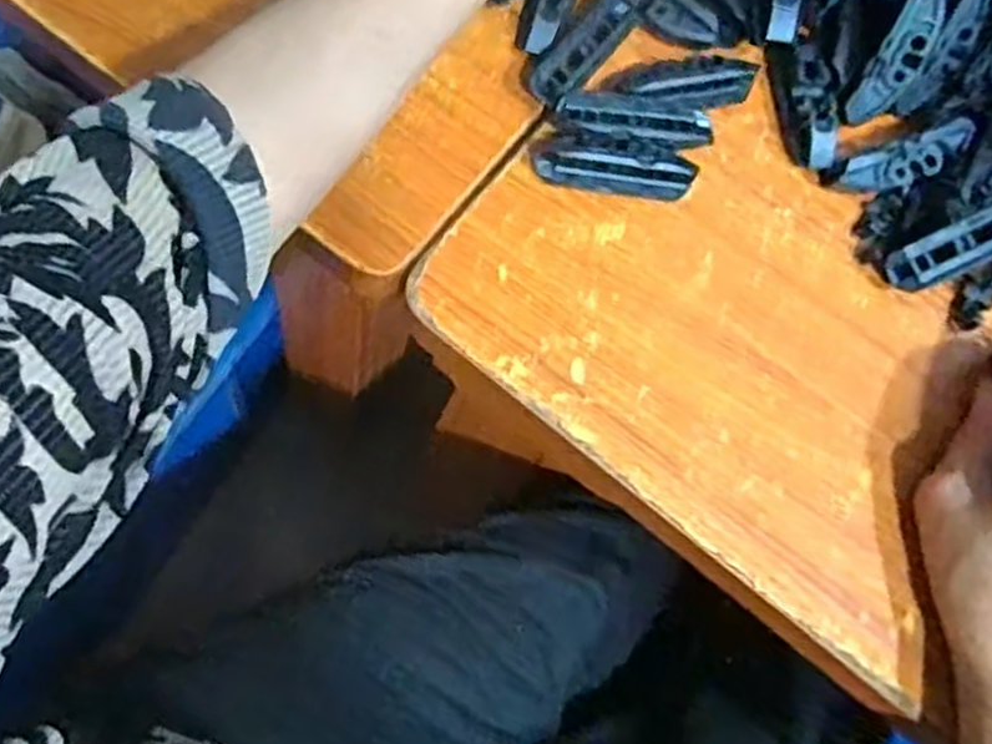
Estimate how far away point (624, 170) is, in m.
0.42
